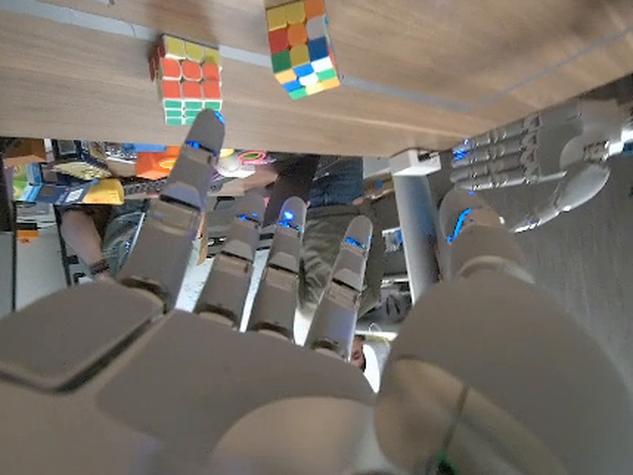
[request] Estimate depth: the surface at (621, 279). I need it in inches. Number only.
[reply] 60.7
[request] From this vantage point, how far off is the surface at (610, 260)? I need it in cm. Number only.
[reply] 156.2
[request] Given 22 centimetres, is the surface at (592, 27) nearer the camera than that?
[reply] no
